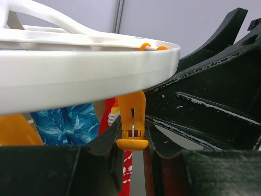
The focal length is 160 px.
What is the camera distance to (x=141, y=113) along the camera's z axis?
9.9 centimetres

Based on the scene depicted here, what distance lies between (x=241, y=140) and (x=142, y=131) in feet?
0.197

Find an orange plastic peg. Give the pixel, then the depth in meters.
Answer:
[131,122], 0.101 meters

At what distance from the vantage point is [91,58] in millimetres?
55

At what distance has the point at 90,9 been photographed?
2.326 ft

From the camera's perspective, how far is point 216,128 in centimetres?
9.9

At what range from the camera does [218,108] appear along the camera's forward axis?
97 mm

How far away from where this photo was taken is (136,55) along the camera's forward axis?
0.214 ft

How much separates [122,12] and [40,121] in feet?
2.236

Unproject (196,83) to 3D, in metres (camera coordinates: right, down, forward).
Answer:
(0.038, -0.009, 0.096)

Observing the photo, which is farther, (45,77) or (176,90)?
(176,90)

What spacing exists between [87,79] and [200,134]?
0.079 m

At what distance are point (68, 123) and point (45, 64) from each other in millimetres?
424

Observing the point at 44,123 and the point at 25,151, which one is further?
the point at 44,123

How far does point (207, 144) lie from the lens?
9.5 centimetres

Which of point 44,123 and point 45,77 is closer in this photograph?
point 45,77

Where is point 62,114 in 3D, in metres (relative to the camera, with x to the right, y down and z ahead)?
(-0.186, 0.042, 0.421)

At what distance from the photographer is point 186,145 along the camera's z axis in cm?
68.7
